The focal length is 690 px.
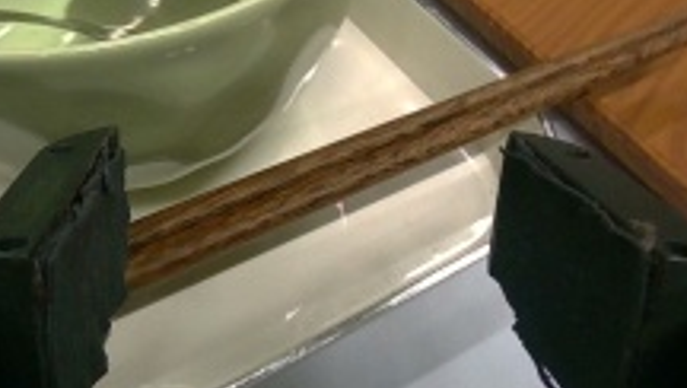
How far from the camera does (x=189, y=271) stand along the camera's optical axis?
0.151 m

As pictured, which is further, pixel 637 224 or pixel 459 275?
pixel 459 275

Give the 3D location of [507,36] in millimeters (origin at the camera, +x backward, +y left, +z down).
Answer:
(-185, -42, -41)

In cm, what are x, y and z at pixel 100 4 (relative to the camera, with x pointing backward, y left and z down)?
(-17.0, 6.3, -4.9)

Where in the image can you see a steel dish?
(322, 240)

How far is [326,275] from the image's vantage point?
153 mm

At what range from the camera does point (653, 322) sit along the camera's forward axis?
75mm

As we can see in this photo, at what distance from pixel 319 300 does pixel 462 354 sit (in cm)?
3.1

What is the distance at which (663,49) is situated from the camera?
0.180m

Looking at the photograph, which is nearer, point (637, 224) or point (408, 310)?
point (637, 224)

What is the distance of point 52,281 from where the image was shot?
0.066 meters

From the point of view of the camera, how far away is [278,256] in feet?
0.508

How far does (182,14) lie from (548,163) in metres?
0.118

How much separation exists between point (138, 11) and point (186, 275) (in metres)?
0.072

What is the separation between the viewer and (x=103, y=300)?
0.272ft

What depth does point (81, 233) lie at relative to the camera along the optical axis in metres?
0.074

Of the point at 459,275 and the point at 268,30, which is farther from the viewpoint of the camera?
the point at 459,275

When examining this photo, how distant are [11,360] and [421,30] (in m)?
0.142
